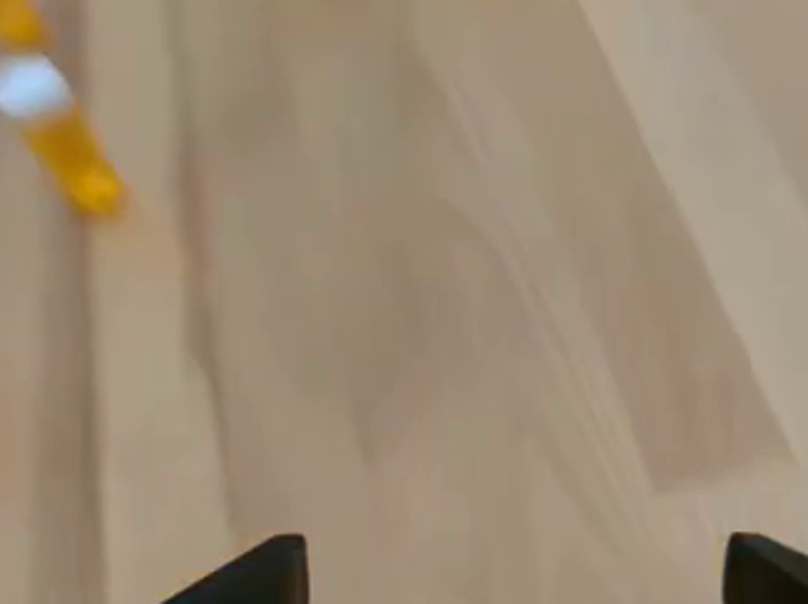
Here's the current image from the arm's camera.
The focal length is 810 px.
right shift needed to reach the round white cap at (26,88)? No.
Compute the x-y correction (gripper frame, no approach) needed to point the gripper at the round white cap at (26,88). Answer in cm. left: 16.3; up: 6.8
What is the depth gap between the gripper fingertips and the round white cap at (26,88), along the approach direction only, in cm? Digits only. 22.3
